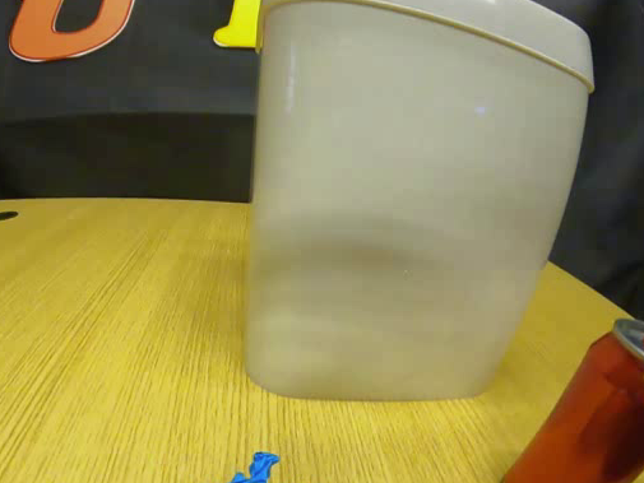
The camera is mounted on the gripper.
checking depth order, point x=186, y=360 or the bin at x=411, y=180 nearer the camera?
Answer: bin at x=411, y=180
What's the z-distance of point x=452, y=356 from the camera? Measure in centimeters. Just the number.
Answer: 20.9
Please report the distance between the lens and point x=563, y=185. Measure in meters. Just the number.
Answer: 0.178
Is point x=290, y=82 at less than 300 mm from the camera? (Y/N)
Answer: Y
